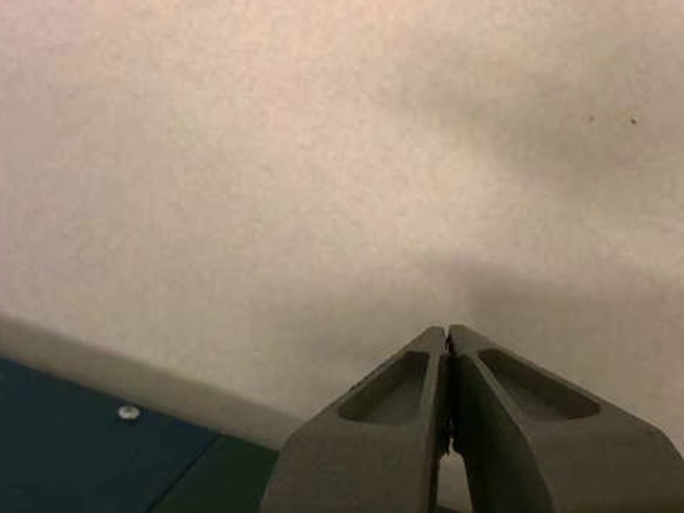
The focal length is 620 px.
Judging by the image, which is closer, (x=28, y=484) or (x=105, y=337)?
(x=28, y=484)

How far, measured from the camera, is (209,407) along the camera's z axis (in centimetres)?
20.3

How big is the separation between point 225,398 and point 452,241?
0.087 meters

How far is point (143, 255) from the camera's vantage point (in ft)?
0.657

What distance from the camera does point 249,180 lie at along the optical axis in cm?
19.0

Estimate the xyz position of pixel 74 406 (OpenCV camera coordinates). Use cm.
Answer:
(-7.8, 4.4, 19.2)

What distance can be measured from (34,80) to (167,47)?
45 mm

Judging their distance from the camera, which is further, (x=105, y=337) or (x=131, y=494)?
(x=105, y=337)

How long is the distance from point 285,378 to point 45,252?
0.284 ft

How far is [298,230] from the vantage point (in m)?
0.188

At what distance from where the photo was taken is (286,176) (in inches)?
7.36

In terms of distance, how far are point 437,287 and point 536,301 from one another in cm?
2.9

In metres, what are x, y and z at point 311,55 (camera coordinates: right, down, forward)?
(-0.009, -0.059, 0.181)

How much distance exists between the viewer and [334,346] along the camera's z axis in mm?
191

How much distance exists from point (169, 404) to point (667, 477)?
0.543 ft

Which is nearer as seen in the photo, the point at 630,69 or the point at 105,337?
the point at 630,69

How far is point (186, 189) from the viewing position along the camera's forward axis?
194mm

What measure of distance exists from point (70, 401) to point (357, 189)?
10.6 cm

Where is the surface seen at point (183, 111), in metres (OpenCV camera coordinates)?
(-0.047, -0.044, 0.191)

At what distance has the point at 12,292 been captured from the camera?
21.2cm

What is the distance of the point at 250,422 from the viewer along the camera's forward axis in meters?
0.200
